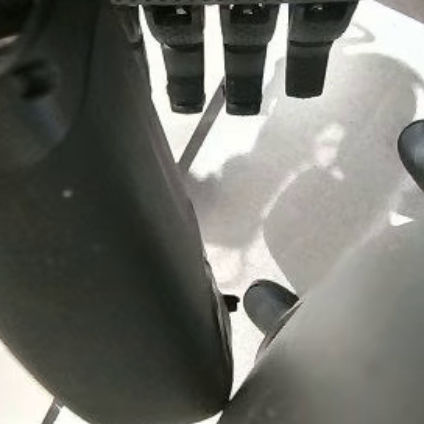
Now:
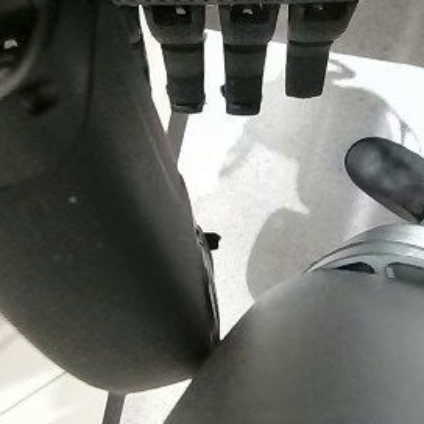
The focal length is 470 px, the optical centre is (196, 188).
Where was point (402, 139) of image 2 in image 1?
out of view
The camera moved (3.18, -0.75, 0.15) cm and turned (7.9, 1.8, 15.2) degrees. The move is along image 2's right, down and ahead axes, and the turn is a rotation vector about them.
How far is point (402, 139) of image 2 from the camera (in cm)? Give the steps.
In image 1: out of view, so can't triangulate
Depth by eye ≈ 61.1 cm
